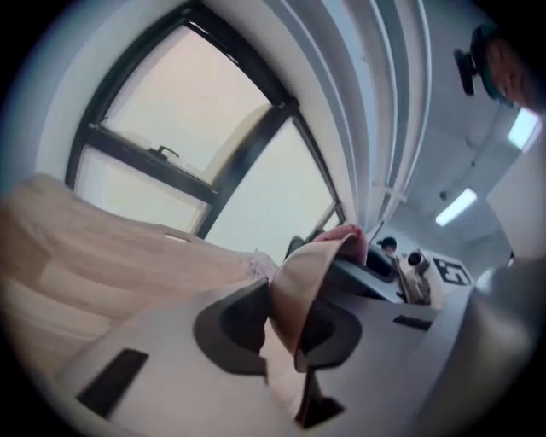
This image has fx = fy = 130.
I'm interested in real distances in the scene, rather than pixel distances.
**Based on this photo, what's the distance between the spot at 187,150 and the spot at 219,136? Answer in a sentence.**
The vector from the spot at 187,150 to the spot at 219,136 has a length of 213 millimetres.

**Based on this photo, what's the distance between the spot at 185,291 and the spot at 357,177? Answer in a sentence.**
The vector from the spot at 185,291 to the spot at 357,177 has a length of 1870 millimetres.

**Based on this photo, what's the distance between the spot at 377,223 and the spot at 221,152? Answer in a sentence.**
The vector from the spot at 377,223 to the spot at 221,152 has a length of 2754 millimetres.

